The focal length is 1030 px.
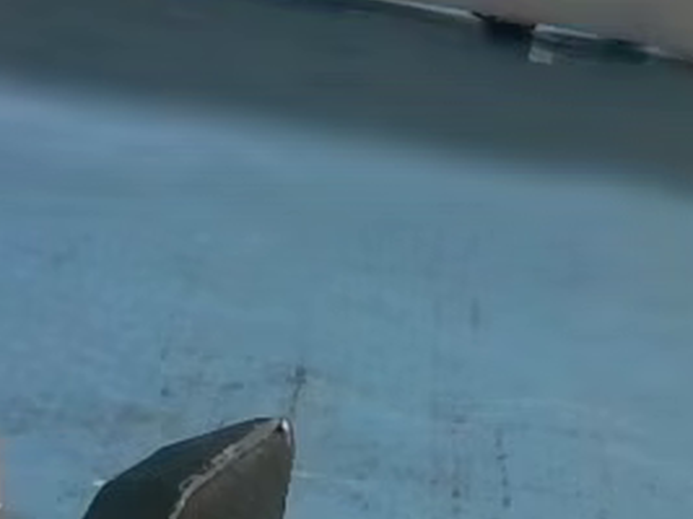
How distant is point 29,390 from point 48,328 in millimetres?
31

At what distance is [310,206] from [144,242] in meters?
0.069

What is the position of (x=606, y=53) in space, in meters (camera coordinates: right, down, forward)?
(0.161, -0.127, 0.630)

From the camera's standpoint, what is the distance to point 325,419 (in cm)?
27.8

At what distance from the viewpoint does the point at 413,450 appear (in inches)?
10.57

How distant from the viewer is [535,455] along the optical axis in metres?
0.271

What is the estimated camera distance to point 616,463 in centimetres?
27.0

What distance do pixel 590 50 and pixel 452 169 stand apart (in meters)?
0.230

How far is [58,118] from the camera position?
44.5 cm

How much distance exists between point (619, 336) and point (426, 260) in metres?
0.074

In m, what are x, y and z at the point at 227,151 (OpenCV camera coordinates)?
(-0.047, -0.043, 0.433)

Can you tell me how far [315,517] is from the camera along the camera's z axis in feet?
0.793

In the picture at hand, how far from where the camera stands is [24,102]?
45.5cm

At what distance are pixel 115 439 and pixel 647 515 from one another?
136mm

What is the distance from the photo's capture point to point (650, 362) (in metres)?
0.321

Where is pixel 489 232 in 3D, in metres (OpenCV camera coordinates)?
(0.056, -0.010, 0.394)

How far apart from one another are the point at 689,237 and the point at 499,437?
0.174m

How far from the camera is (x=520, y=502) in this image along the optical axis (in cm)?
25.2
